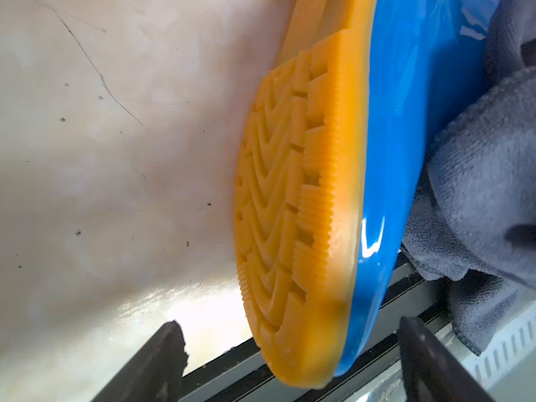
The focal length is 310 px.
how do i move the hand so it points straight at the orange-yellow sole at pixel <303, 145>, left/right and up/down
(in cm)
0.6 centimetres to the right; 4.9 centimetres up

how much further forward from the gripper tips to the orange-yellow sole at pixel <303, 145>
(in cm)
~3.2 centimetres

